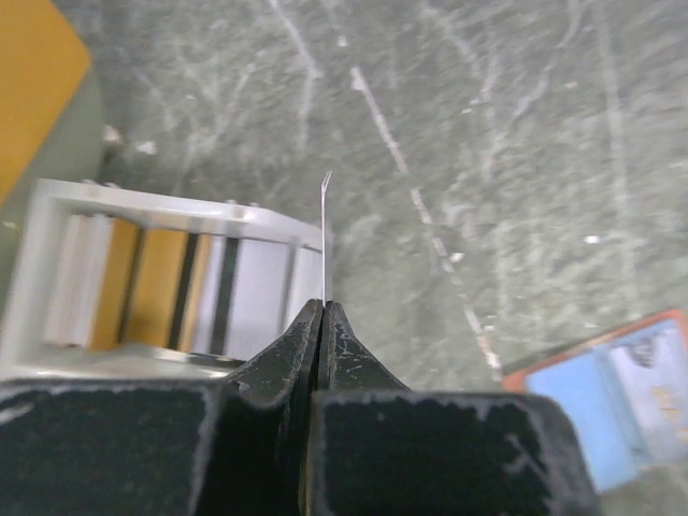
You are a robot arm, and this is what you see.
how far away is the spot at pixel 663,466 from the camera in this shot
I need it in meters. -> Its depth is about 0.319 m.
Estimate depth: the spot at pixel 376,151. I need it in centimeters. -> 33.9 cm.
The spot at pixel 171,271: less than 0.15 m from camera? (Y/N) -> N
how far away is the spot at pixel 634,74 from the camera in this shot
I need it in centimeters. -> Approximately 35.3 cm.
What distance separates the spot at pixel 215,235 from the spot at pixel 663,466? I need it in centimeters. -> Roughly 38.1 cm.
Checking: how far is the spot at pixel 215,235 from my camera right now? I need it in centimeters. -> It's 30.6 cm away.
